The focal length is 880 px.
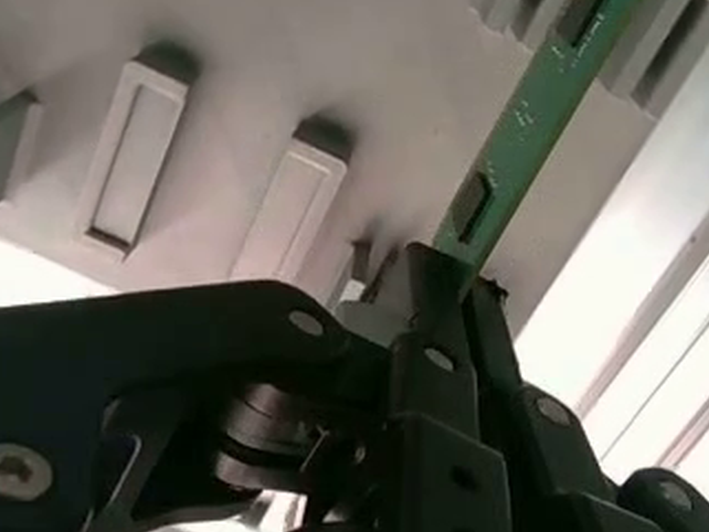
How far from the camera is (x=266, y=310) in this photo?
0.116 meters

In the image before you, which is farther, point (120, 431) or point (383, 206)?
point (383, 206)

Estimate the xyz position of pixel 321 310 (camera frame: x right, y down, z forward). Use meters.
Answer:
(-0.005, 0.006, 0.125)

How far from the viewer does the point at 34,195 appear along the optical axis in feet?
0.881

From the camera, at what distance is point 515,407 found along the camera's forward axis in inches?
5.11

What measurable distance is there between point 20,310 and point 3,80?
18.2 cm

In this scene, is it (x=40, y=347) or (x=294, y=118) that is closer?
(x=40, y=347)

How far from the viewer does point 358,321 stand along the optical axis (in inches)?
5.41

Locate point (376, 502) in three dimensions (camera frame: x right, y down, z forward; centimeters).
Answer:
(0.2, 2.5, 9.2)

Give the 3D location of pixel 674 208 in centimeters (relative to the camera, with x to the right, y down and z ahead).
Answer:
(9.6, -1.7, 26.2)

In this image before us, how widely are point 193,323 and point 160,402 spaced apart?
1.3cm

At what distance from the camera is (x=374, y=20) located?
24.1 cm

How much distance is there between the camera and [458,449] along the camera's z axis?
0.098m

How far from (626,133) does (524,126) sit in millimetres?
101

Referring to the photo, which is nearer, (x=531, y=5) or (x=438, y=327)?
(x=438, y=327)

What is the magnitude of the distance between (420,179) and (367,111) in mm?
25

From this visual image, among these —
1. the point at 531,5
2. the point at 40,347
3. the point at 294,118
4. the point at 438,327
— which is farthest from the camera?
the point at 294,118

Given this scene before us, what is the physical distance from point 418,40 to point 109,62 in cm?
8.6

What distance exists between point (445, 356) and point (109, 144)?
15.0 centimetres

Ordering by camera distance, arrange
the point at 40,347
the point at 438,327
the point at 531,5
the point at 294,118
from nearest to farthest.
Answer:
the point at 40,347 < the point at 438,327 < the point at 531,5 < the point at 294,118

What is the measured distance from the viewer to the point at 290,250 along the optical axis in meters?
0.259

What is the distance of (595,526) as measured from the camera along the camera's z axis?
96 mm

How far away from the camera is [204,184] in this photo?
26.2cm
